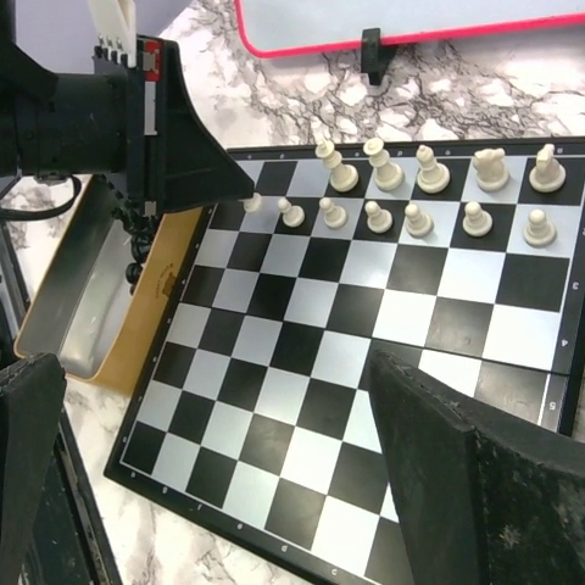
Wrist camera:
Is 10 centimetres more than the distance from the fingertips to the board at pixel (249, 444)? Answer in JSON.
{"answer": false}
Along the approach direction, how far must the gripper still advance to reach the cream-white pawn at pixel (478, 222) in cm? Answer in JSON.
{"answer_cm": 14.7}
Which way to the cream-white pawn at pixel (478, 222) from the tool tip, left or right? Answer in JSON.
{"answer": "right"}
